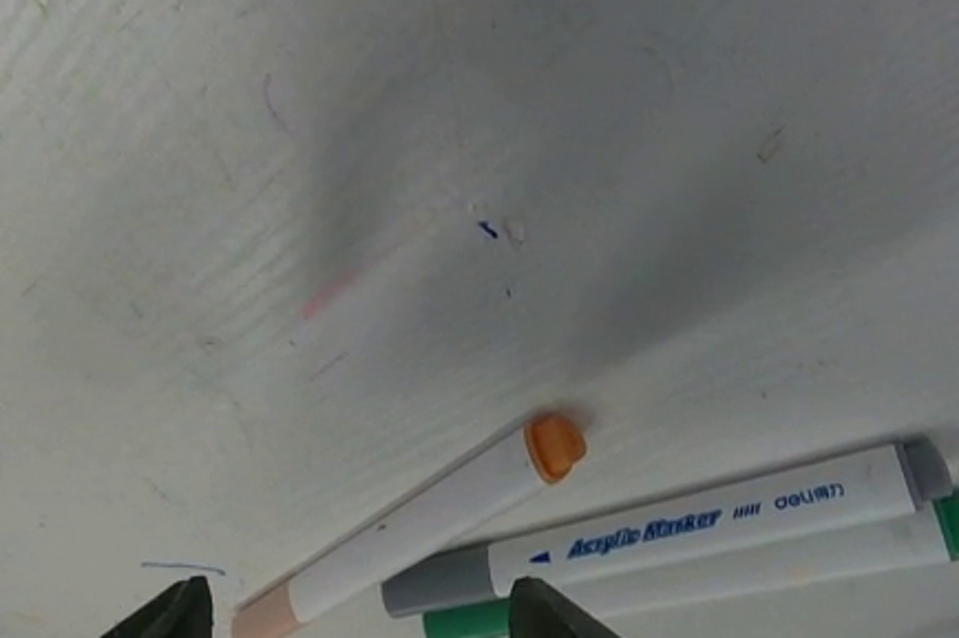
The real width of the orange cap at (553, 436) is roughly eleven millimetres.
